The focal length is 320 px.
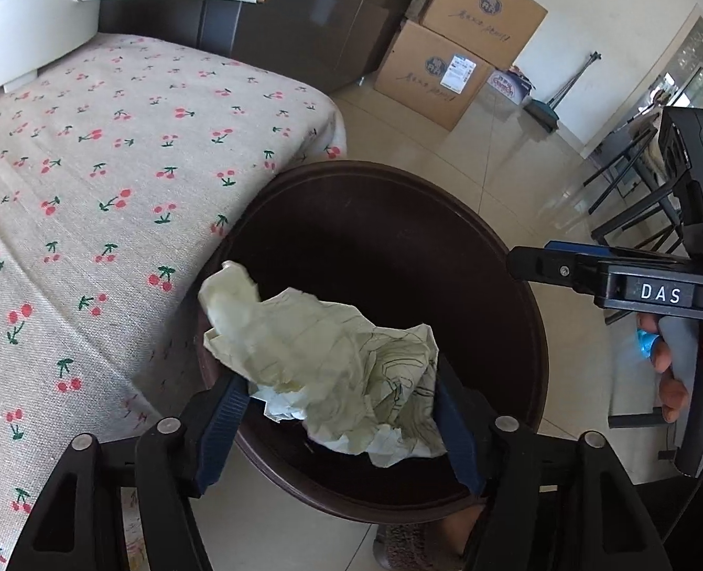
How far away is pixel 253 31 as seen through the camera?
1.121 ft

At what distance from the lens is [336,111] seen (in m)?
0.24

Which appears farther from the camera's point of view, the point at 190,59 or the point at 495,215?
the point at 495,215

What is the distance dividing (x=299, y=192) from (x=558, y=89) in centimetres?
262.6

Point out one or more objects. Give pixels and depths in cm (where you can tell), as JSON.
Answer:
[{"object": "table", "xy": [87, 213], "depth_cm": 11.4}, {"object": "dark brown trash bin", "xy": [428, 248]}, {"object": "crumpled paper", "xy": [323, 360], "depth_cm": 10.2}, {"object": "white pot", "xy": [19, 9]}]

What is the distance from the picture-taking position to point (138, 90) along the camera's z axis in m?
0.17

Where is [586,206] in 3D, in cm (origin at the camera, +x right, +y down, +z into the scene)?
(129.3, -42.0, 137.4)

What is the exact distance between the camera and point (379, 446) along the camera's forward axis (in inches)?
4.17

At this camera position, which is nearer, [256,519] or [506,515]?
[506,515]

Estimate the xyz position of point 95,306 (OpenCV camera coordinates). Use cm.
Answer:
(-10.0, 0.9, 9.7)

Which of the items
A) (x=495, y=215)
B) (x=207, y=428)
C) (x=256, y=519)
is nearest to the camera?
(x=207, y=428)

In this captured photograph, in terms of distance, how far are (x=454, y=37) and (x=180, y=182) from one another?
3.449 ft

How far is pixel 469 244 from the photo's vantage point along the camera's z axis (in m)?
0.28

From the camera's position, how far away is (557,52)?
1505 mm

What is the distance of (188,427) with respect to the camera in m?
0.07

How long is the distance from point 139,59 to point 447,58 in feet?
3.17

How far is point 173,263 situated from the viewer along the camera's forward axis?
0.398 ft

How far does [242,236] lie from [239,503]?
348 mm
